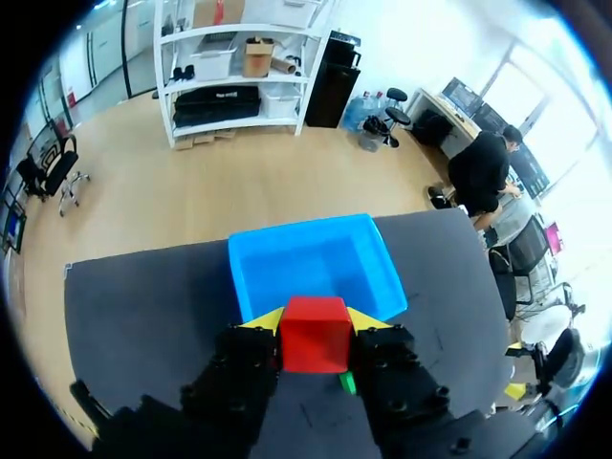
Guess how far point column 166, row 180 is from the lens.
Point column 166, row 180 is at a depth of 1.11 metres.

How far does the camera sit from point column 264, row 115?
Measured from the camera, point column 264, row 115 is 1.41 metres away.

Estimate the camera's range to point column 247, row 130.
Point column 247, row 130 is at a depth of 1.50 metres.

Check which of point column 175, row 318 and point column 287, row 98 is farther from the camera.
Comparing how far point column 175, row 318 and point column 287, row 98 are from the camera, the farther is point column 287, row 98.

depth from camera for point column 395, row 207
The estimated depth of point column 395, row 207 from the camera is 1.52 metres.

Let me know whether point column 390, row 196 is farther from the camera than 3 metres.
No

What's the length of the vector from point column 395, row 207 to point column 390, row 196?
The distance from point column 395, row 207 to point column 390, row 196 is 0.11 metres.

